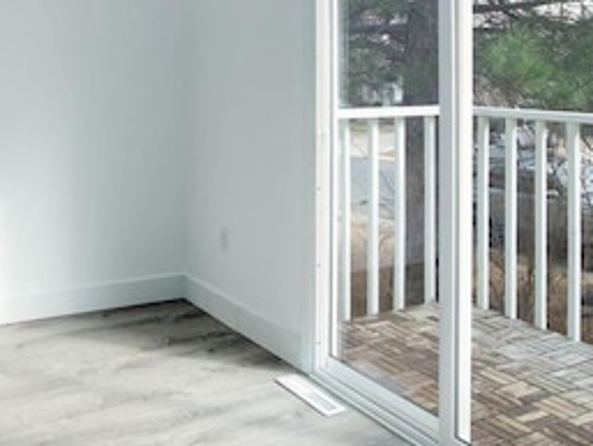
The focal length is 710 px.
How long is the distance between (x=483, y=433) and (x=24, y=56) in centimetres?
258

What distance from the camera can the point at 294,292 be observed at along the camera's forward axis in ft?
10.1

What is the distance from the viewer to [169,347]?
3267mm

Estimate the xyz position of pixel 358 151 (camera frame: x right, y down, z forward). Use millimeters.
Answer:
(250, -305, 2958)

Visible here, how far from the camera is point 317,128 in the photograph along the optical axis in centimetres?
284

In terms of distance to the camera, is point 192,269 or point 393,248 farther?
point 192,269

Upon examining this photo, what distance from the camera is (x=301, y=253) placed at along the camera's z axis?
300cm

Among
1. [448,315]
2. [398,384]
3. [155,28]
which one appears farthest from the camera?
[155,28]

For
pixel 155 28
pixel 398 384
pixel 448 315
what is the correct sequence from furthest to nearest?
pixel 155 28 > pixel 398 384 > pixel 448 315

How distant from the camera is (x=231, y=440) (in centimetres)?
250

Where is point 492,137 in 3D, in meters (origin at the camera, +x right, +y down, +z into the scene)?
(0.78, -0.36, 2.94)

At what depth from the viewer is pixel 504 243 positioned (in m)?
2.88

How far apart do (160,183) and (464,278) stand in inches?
77.6

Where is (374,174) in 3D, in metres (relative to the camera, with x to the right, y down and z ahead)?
(0.32, -0.21, 2.99)

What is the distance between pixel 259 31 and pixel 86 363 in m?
1.62

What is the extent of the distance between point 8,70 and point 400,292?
2122mm

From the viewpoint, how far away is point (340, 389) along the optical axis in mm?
2867

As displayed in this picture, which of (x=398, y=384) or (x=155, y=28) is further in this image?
(x=155, y=28)

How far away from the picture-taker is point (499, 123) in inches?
115

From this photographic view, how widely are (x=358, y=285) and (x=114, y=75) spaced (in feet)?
5.44

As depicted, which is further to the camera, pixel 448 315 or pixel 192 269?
pixel 192 269

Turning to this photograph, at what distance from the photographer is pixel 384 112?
2.81 metres

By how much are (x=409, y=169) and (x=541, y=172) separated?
0.50 metres
